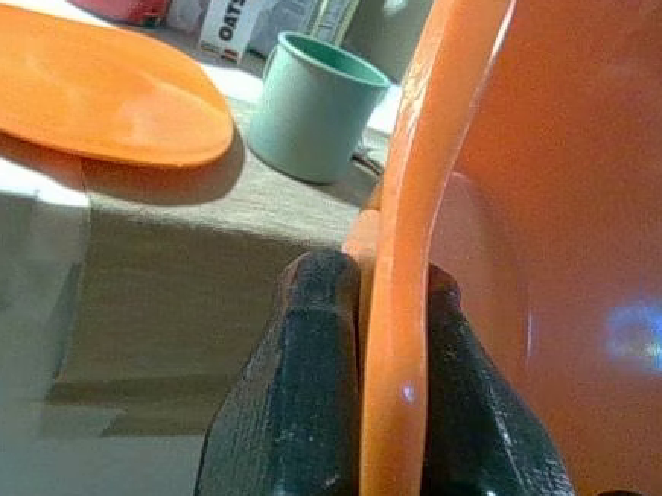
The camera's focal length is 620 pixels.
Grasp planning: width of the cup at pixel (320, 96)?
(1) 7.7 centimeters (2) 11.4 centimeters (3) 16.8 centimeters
(1)
